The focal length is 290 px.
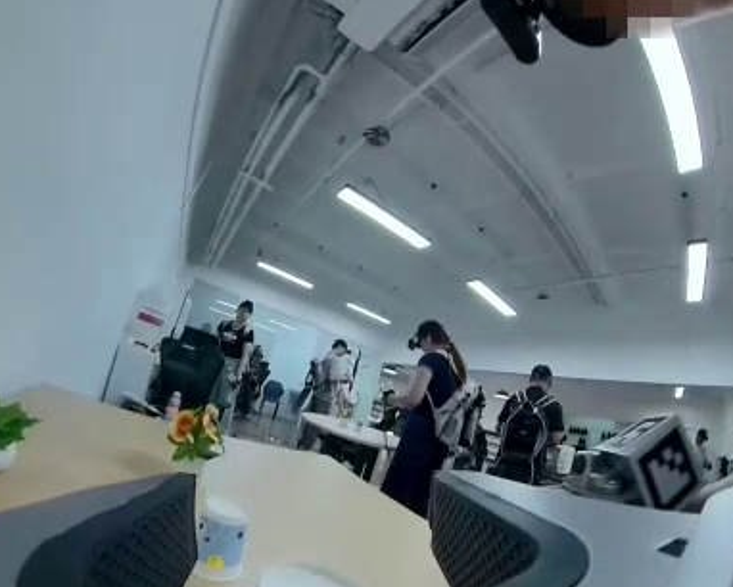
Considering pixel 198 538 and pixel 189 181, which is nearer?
pixel 198 538

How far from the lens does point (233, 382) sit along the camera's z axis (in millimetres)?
2764

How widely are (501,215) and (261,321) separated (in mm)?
4196

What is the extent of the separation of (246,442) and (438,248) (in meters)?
4.50

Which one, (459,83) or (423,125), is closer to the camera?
(459,83)

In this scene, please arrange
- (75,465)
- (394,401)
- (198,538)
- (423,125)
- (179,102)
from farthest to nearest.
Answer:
(423,125) → (394,401) → (179,102) → (75,465) → (198,538)

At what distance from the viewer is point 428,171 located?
3445 millimetres

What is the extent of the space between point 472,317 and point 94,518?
6.37 m

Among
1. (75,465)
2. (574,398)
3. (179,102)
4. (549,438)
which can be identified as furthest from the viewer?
(574,398)

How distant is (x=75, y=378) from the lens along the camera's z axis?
870 mm

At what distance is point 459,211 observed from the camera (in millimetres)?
3964

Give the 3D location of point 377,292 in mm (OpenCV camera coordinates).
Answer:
(219, -22, 5956)

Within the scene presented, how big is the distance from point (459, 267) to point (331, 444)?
3883 mm

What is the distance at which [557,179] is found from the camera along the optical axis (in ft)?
9.21

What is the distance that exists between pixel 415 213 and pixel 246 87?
271.2 cm

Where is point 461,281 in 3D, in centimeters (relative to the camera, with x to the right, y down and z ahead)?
(179.4, -25.2, 548.2)

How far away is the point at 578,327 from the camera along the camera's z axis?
478.0cm

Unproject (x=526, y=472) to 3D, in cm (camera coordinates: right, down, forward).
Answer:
(126.2, 129.9, 184.4)

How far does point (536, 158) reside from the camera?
2.66m

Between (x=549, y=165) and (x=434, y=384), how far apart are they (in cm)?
256.3

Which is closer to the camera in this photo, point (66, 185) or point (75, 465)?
point (75, 465)

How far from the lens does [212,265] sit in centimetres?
478.4

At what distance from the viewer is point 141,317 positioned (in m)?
1.74
